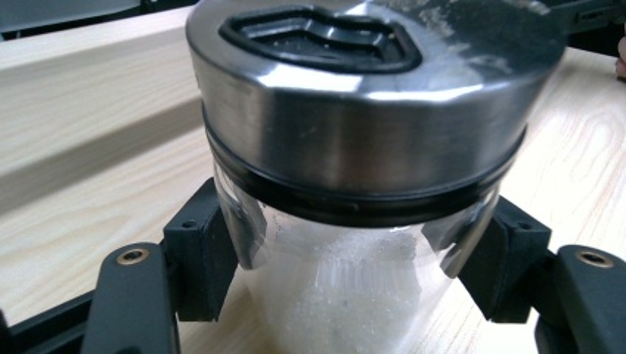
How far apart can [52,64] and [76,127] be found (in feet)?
0.455

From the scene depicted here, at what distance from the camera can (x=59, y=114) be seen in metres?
0.252

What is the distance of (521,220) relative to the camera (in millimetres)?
76

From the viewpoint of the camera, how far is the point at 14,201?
0.184 metres

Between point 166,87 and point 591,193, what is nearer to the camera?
point 591,193

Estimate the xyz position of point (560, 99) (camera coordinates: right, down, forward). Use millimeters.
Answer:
(219, -69, 282)

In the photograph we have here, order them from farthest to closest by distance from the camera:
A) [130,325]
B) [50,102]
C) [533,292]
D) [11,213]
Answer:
[50,102], [11,213], [533,292], [130,325]

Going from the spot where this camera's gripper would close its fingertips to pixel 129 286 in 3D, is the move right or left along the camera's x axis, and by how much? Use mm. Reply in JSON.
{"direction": "left", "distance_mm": 45}

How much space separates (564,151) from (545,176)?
0.037 m

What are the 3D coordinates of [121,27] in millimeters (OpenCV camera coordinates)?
(-246, -193, 409)

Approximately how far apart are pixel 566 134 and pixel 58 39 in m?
0.521

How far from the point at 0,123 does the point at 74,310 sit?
0.866 feet

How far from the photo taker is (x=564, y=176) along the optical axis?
0.686 ft

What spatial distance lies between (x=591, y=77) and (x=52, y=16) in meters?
1.927

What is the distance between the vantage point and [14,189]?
0.626 ft

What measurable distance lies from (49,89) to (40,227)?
17.7 centimetres

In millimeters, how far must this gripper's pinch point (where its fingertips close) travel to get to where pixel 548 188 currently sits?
164

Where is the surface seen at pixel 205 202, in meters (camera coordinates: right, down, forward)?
(-0.028, 0.007, 0.085)

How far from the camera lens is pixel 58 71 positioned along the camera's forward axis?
0.309 meters

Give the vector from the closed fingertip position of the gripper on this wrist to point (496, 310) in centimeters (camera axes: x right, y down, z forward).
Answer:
(3.6, 2.6, -3.4)

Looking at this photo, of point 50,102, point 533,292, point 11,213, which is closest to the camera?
point 533,292

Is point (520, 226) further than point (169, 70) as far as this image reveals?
No

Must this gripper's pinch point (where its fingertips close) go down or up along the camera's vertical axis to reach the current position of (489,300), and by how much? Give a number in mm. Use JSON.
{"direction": "down", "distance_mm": 24}

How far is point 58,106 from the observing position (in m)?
0.260

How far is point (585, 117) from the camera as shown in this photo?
0.851ft

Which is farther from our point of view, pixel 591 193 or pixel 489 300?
pixel 591 193

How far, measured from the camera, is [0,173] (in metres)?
0.200
